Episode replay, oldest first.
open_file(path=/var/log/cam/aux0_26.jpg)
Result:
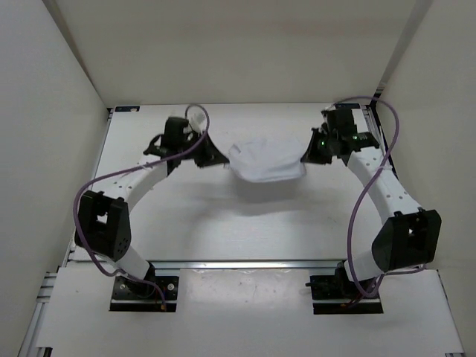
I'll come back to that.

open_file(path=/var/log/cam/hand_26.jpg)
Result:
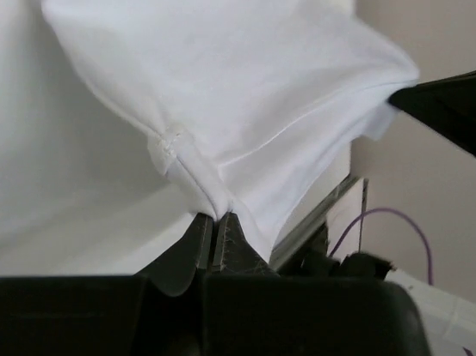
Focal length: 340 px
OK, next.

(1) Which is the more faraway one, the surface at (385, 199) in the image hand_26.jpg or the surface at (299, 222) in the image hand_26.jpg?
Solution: the surface at (385, 199) in the image hand_26.jpg
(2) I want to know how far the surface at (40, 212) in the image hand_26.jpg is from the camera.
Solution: around 24.6 cm
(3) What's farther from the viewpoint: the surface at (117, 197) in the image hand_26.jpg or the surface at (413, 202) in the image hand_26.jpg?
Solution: the surface at (413, 202) in the image hand_26.jpg
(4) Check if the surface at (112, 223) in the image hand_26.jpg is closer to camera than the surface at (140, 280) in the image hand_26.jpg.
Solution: no
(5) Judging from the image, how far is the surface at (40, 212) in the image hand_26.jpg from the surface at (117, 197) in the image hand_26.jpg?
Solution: around 6.5 cm
